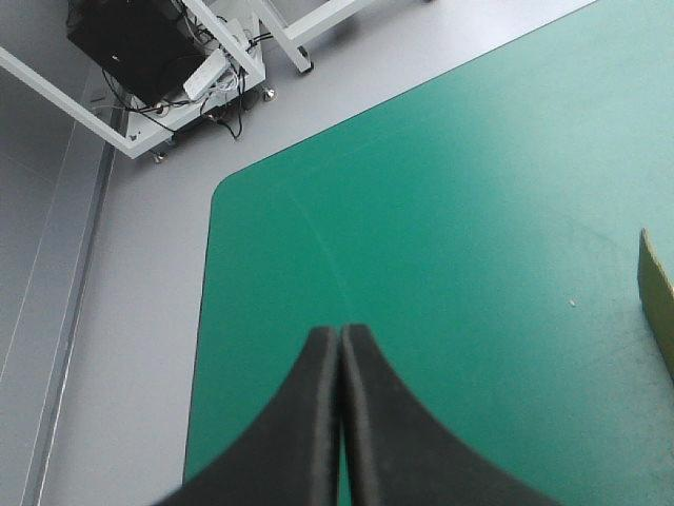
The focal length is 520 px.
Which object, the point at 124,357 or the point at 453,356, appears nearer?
the point at 453,356

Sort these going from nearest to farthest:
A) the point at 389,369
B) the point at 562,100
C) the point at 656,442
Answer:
the point at 389,369
the point at 656,442
the point at 562,100

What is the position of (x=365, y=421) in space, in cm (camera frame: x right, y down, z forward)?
(0.5, 2.9, 7.8)

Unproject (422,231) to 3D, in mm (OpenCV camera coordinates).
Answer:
(84, 4, 483)

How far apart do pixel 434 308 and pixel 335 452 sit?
35.8cm

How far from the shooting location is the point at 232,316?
55.1cm

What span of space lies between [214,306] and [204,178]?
1777 mm

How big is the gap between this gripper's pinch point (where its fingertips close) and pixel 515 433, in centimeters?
29.1

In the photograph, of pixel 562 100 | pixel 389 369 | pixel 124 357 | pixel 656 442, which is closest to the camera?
pixel 389 369

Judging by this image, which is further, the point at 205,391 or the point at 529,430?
the point at 205,391

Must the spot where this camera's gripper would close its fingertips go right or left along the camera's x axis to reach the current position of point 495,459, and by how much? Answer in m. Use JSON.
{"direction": "right", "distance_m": 0.109}

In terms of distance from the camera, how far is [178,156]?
248.0cm

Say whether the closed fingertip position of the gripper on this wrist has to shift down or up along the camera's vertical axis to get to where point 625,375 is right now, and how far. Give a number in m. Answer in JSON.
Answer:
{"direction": "down", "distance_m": 0.066}

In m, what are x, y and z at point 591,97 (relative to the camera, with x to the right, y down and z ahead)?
(0.227, -0.114, 0.463)

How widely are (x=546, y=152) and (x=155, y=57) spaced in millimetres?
2104

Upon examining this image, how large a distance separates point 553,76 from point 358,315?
0.953 ft

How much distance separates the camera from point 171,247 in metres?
2.14

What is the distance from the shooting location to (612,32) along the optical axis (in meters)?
0.49

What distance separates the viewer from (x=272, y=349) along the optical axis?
0.50m

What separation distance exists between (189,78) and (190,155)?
13.56 inches

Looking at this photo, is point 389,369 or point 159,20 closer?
point 389,369

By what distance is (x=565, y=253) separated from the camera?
0.41 m

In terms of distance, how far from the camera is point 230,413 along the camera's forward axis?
0.49 metres

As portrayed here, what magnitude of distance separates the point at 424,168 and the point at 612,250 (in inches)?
7.53

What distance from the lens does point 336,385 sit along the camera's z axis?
0.312 feet

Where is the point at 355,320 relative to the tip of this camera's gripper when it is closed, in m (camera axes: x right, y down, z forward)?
(0.019, 0.054, 0.351)

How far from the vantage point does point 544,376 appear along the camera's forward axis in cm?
36.9
